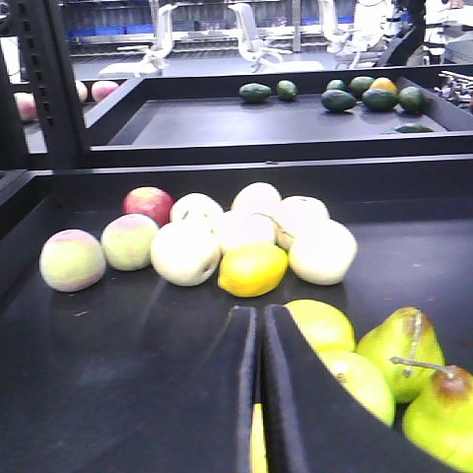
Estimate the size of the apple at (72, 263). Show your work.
True size ≈ 7.8 cm
Edge pixels: (64, 231), (79, 290)
Apparent size = √((79 - 64)² + (290 - 231)²) = 61 px
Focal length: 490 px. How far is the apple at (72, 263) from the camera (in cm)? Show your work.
Distance from the camera = focal length · true size / apparent size = 490 · 7.8 / 61 = 62.7 cm
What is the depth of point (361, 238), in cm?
72.2
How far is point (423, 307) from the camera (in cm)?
56.4
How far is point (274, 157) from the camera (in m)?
0.92
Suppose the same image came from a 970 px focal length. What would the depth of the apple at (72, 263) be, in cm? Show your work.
Distance from the camera = focal length · true size / apparent size = 970 · 7.8 / 61 = 124.0 cm
